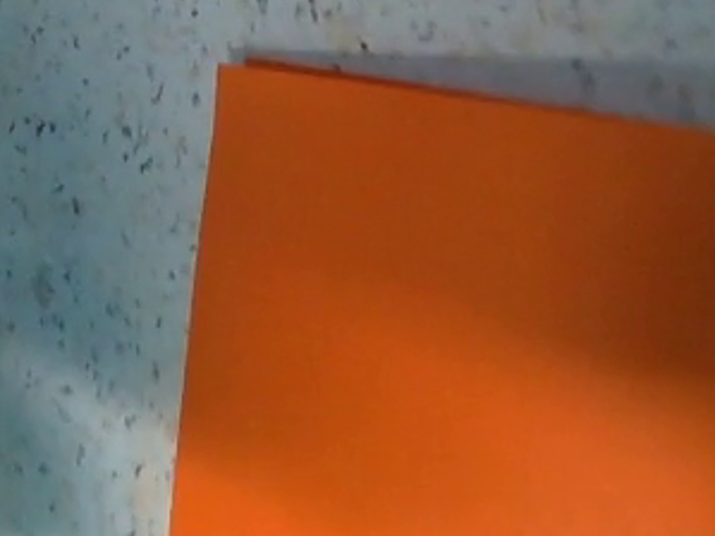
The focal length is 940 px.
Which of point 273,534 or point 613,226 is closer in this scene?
point 613,226

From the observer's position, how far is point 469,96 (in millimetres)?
141

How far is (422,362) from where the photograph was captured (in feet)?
0.486

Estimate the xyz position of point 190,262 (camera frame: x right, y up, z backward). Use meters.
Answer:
(-0.031, 0.001, -0.176)

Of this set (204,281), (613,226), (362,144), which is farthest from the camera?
(204,281)

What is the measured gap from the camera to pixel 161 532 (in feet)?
0.612

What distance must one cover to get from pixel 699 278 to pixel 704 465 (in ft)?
0.084

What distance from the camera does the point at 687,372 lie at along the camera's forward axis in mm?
125

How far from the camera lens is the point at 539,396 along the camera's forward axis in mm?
137

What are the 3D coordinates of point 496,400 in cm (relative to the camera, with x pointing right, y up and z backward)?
(2.1, -2.0, -14.1)

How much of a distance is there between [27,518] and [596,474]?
0.136 meters

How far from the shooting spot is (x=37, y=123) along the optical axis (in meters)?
0.198

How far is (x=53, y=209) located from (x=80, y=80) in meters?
0.027

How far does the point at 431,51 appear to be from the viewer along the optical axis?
0.144 meters

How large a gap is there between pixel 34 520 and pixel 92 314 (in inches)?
2.08

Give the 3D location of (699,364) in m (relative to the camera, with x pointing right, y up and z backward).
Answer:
(0.046, -0.013, -0.124)

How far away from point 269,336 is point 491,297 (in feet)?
0.145

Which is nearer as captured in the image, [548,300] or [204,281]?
[548,300]

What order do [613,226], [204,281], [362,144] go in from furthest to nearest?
[204,281], [362,144], [613,226]

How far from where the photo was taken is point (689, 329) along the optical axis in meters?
0.124

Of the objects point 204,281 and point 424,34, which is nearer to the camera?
point 424,34

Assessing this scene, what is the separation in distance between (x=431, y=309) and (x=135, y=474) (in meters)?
0.079

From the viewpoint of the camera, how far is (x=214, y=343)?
6.83 inches
